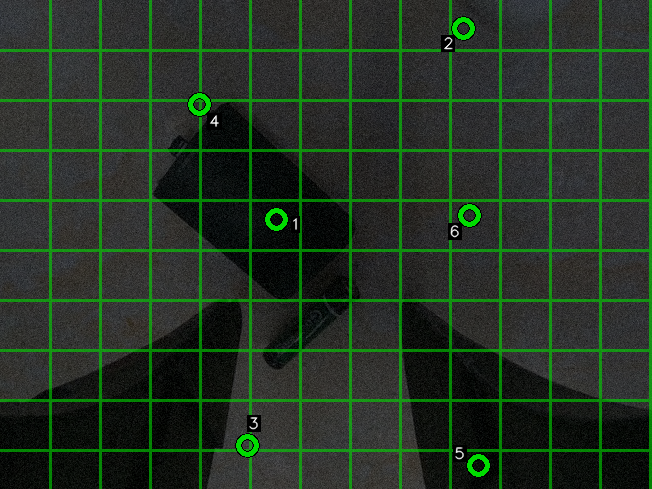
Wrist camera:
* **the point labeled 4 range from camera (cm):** 13.2
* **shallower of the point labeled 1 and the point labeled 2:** point labeled 2
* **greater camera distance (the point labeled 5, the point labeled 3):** point labeled 3
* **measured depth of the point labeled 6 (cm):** 13.5
